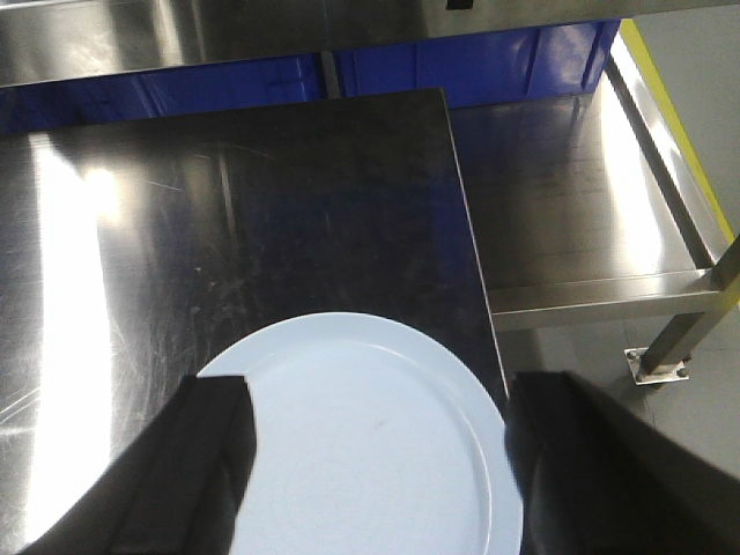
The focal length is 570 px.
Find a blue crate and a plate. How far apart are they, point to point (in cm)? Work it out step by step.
Blue crate: at (538, 63), depth ~ 93.5 cm
Plate: at (382, 459), depth ~ 29.7 cm
Offset in the image plane ~ 49.9 cm
Depth offset = 93.5 - 29.7 = 63.8 cm
Distance = sqrt(offset in the image plane**2 + depth offset**2) = sqrt(49.9**2 + 63.8**2) = 81.0 cm
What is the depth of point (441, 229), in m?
0.384
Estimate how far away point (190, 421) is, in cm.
9.6
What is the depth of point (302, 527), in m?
0.282
